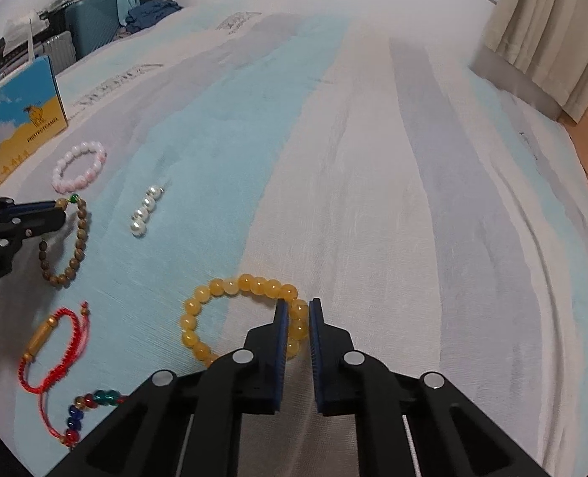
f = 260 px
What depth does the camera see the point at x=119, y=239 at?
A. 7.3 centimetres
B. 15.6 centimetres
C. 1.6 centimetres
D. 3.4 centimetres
B. 15.6 centimetres

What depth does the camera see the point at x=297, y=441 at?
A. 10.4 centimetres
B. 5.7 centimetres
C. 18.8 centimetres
A. 10.4 centimetres

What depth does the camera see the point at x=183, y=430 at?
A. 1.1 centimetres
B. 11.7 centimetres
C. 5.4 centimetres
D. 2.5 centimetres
C. 5.4 centimetres

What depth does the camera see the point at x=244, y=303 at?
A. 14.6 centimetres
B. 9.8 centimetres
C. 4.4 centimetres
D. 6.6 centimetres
A. 14.6 centimetres

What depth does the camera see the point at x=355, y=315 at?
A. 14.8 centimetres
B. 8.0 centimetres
A. 14.8 centimetres

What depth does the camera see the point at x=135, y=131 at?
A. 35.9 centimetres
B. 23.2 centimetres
B. 23.2 centimetres

